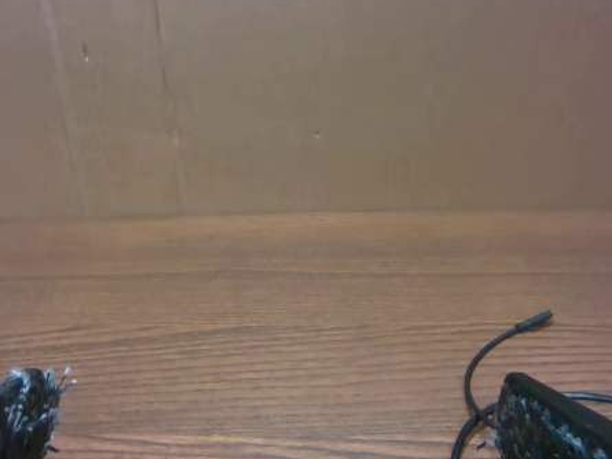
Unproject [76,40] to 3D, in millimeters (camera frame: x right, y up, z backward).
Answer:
(-287, 236, -539)

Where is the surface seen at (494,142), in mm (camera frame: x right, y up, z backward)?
(248, 115, -601)

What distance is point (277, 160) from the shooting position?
1.995 ft

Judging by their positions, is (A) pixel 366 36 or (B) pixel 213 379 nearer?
(B) pixel 213 379

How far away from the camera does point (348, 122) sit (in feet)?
1.926

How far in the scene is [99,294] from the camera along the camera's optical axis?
457 millimetres

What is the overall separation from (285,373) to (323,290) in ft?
0.402

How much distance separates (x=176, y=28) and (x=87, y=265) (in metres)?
0.307

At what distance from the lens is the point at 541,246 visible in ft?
1.752

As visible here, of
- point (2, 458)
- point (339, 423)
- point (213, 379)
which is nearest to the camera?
point (2, 458)

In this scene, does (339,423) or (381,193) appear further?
(381,193)

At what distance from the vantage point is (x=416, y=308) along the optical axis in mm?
426

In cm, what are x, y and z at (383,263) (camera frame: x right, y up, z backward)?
(8.6, -3.8, -50.6)

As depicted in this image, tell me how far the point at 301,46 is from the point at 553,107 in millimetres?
330

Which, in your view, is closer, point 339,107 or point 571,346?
point 571,346

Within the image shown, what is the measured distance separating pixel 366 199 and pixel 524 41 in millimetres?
271

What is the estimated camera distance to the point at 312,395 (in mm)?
331

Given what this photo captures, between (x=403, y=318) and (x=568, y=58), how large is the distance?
1.304 feet

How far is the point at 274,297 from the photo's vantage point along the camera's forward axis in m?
0.446

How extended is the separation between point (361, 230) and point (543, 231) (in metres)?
0.227

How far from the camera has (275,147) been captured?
0.600 metres

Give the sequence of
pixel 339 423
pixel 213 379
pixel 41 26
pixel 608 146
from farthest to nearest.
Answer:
pixel 608 146 > pixel 41 26 > pixel 213 379 > pixel 339 423

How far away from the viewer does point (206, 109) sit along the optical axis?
0.578 meters
